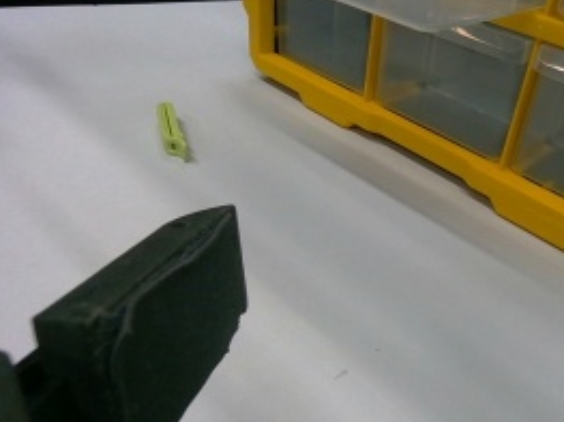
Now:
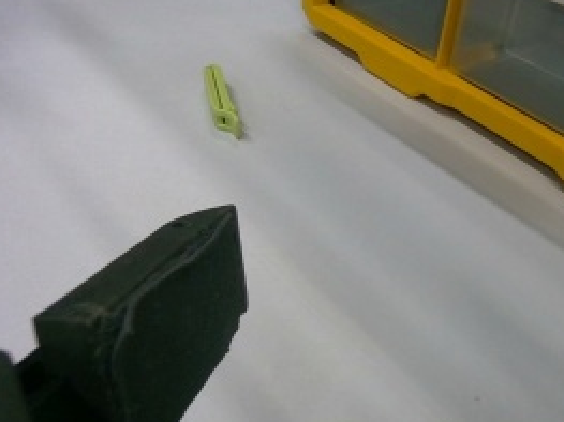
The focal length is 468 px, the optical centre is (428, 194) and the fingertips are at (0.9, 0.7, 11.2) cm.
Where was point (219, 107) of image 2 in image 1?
[169, 136]
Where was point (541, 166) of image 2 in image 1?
[452, 177]
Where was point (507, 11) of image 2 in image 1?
[426, 54]
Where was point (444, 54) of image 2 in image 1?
[370, 89]
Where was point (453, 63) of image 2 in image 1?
[378, 96]
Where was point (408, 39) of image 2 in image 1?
[344, 80]
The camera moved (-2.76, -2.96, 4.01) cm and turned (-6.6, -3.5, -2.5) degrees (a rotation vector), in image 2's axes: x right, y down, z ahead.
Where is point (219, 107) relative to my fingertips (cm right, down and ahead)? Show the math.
Match in image 1: (169, 136)
Lens distortion: small
With the camera's turn undone = (169, 136) rotated by (6.6, 3.5, 2.5) degrees = (204, 72)
Parallax in y = 72 - 107 = -35 px
Pixels from centre = 72 - 194 = -122 px
Depth = (focal length × move down - pixels from centre × move ahead) / parallax = (468 × (-2.96) - (-122) × 4.01) / (-35) = (-1385.28 - (-489.22)) / (-35) = -896.06 / (-35) = 25.6 cm
Right of the camera = (x - centre x) × depth / focal length = (219 - 428) × 25.6 / 468 = -11.4 cm
Down from the camera = (y - centre y) × depth / focal length = (107 - 194) × 25.6 / 468 = -4.8 cm
Offset = (right, down, depth) - fingertips = (-11.4, -4.8, 25.6) - (0.9, 0.7, 11.2) = (-12.3, -5.5, 14.4) cm
Between the fingers? no
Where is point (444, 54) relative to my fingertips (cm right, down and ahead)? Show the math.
Match in image 1: (370, 89)
Lens distortion: small
With the camera's turn undone = (370, 89) rotated by (6.6, 3.5, 2.5) degrees = (403, 29)
Parallax in x = 403 - 444 = -41 px
Pixels from centre = 403 - 428 = -25 px
Depth = (focal length × move right - pixels from centre × move ahead) / parallax = (468 × (-2.76) - (-25) × 4.01) / (-41) = (-1291.68 - (-100.25)) / (-41) = -1191.43 / (-41) = 29.1 cm
Right of the camera = (x - centre x) × depth / focal length = (444 - 428) × 29.1 / 468 = 1.0 cm
Down from the camera = (y - centre y) × depth / focal length = (54 - 194) × 29.1 / 468 = -8.7 cm
Offset = (right, down, depth) - fingertips = (1.0, -8.7, 29.1) - (0.9, 0.7, 11.2) = (0.1, -9.4, 17.9) cm
Between the fingers? no
